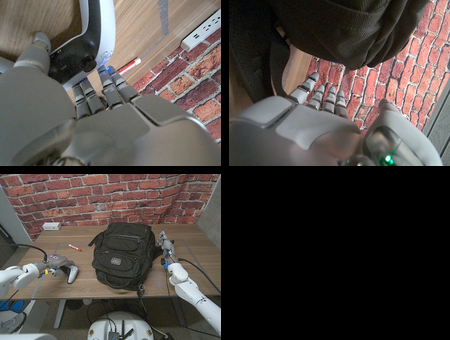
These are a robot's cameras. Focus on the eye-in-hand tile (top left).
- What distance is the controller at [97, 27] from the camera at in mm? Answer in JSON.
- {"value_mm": 103}
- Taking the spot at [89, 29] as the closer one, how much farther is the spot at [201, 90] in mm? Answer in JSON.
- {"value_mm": 421}
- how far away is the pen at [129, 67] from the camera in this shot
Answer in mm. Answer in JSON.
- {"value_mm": 335}
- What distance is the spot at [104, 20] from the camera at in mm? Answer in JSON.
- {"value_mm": 99}
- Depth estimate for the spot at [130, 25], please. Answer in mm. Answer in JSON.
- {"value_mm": 204}
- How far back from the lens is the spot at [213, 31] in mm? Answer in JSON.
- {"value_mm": 499}
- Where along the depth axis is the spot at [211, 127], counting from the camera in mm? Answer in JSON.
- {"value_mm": 513}
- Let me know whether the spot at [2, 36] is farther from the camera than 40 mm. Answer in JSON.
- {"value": true}
